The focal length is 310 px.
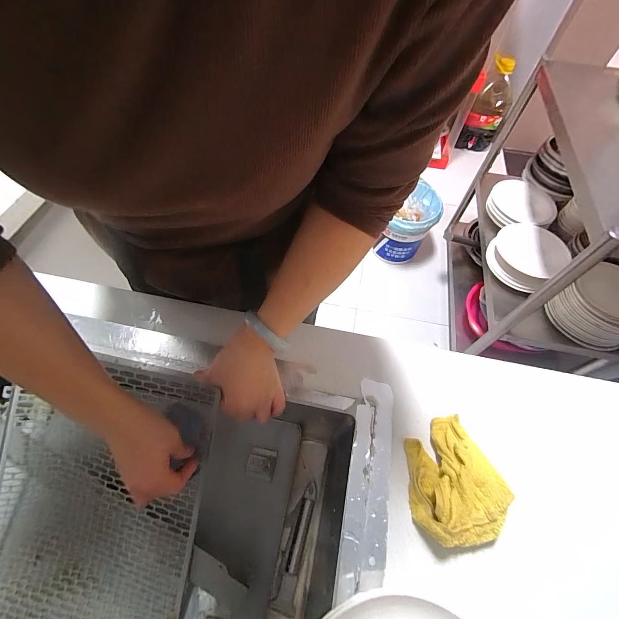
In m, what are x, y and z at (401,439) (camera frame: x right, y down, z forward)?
(0.116, 0.164, 0.389)

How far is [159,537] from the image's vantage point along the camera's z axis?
435 millimetres

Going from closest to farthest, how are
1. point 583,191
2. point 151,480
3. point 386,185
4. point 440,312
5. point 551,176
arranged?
point 386,185, point 151,480, point 583,191, point 551,176, point 440,312

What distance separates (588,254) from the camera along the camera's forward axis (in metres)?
0.654

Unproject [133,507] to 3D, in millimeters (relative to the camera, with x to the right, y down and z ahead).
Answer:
(-251, 284, 442)

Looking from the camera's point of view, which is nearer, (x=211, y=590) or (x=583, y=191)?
(x=211, y=590)

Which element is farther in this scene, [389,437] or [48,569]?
[48,569]

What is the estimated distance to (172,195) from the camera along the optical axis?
20.8 centimetres

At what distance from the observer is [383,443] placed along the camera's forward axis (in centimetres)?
38.9

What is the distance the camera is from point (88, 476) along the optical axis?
463 mm

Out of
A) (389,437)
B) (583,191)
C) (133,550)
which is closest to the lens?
(389,437)

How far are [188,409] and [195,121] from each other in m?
0.375

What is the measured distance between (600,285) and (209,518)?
130.0cm

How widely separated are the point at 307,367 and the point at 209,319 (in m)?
0.238

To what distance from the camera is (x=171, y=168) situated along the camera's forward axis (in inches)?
7.60

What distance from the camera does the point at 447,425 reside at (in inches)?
15.36

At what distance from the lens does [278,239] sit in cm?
37.2

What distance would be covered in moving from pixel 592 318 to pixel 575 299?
0.065 m

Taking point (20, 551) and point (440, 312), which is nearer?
point (20, 551)

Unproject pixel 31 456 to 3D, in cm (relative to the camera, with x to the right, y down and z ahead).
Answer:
(-42.7, 22.6, 47.5)

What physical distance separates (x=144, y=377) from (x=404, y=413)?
1.179 ft

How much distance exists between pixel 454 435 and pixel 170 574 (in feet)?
1.405

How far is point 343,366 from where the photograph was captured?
43.9 centimetres
